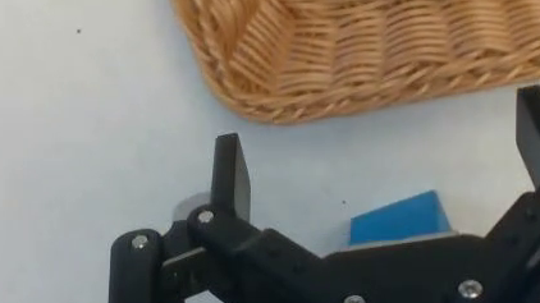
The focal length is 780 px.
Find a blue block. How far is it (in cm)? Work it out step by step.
Location: (417, 216)
Edges: (350, 227), (442, 210)
Apparent size = √((442 − 350)² + (227 − 210)²) = 94 px
Actual size ≈ 5.3 cm
Depth = focal length × actual size ÷ apparent size = 780 × 5.3 ÷ 94 = 44.0 cm
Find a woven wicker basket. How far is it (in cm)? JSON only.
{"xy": [310, 22], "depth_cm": 38.0}
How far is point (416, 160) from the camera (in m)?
0.416
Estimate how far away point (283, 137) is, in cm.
42.4
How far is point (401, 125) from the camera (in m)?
0.409
